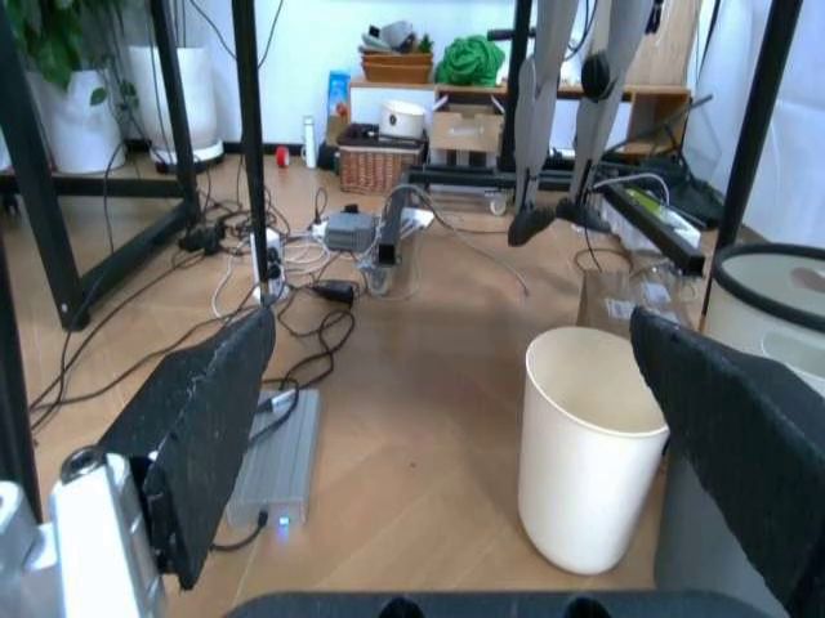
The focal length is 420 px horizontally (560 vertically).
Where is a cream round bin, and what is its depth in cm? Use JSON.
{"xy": [591, 443], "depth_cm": 55.5}
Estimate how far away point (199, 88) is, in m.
2.25
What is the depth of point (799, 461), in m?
0.07
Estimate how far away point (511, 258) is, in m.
1.59
